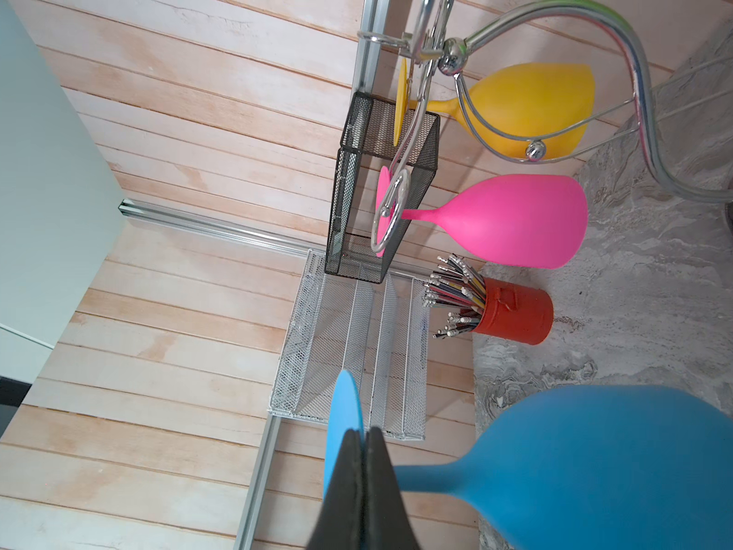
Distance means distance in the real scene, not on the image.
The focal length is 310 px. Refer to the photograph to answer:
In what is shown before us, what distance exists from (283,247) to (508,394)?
24.14 inches

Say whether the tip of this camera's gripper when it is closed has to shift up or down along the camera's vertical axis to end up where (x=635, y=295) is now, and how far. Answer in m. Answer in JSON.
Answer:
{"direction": "up", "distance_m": 0.027}

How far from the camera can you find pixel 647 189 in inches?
15.01

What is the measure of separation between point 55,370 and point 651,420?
943 millimetres

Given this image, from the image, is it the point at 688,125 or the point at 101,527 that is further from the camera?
the point at 101,527

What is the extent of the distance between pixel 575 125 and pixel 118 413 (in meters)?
0.870

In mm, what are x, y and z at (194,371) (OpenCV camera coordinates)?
(-386, 201, 687)

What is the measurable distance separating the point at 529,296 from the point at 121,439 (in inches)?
32.04

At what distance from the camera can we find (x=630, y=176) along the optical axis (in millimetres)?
408

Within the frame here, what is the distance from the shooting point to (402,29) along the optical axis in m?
0.413

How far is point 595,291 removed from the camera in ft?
1.405

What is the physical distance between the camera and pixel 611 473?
11.4 cm

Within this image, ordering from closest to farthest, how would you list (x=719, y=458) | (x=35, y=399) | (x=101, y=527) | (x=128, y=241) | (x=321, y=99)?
(x=719, y=458), (x=321, y=99), (x=101, y=527), (x=35, y=399), (x=128, y=241)

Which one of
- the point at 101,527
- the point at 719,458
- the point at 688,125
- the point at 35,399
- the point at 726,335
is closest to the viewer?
the point at 719,458

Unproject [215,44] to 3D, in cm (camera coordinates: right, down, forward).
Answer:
(-23.4, -33.5, 46.7)

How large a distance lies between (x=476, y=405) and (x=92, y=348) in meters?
0.854

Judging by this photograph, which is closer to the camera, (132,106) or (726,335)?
(726,335)

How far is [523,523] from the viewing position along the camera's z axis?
117mm

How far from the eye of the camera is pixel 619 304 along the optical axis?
0.391 metres

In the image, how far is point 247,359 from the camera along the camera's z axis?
715 mm

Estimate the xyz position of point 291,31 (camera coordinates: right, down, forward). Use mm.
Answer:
(-109, -330, 437)

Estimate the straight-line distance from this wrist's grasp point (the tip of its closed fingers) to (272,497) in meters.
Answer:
0.661

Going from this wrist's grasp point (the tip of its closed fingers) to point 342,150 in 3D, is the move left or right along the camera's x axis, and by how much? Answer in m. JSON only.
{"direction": "left", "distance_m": 0.029}

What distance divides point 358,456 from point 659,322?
41.0 centimetres

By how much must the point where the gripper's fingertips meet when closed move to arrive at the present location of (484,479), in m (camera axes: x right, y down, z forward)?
(0.050, 0.028, 0.030)

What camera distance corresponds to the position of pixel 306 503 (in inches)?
24.44

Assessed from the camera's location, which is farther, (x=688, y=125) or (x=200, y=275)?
(x=200, y=275)
